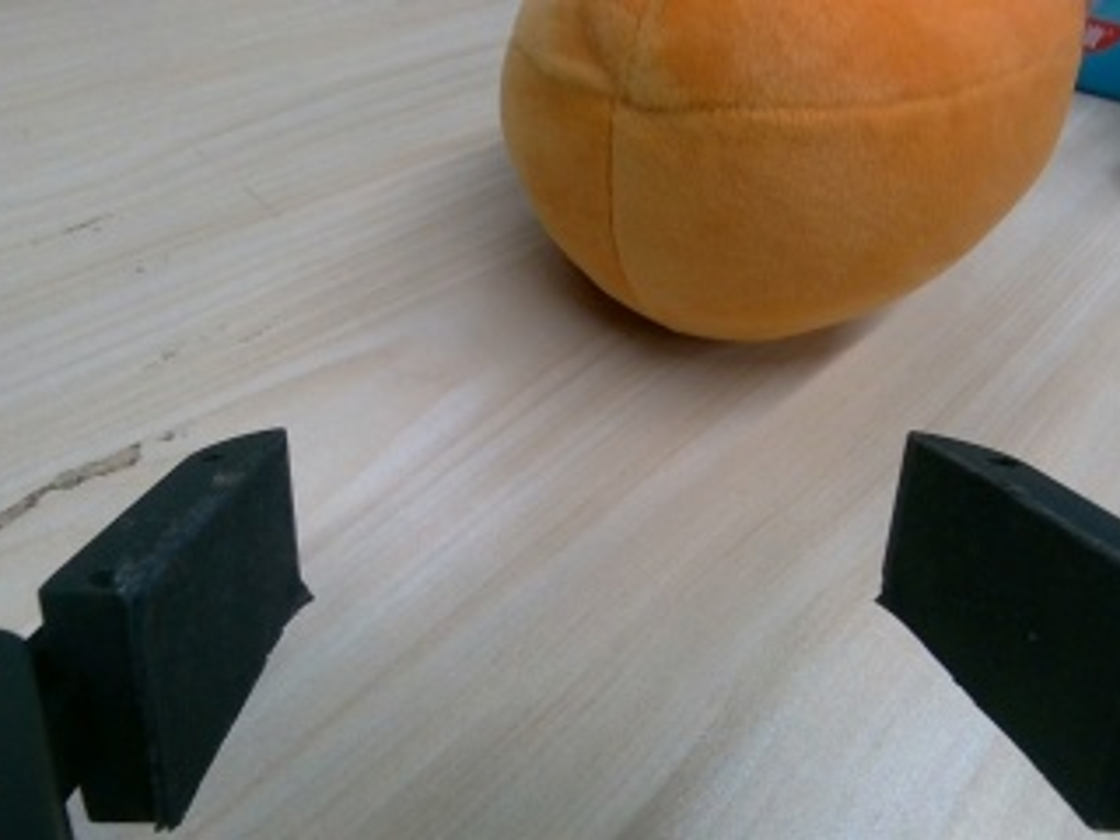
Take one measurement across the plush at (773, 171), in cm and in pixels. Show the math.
Real size ≈ 11.0 cm
Edge pixels: (519, 171), (1041, 171)
Size in pixels = 1041 - 519 = 522 px
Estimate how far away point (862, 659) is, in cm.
15.0
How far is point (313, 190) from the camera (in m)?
0.231
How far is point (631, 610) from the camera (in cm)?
15.1
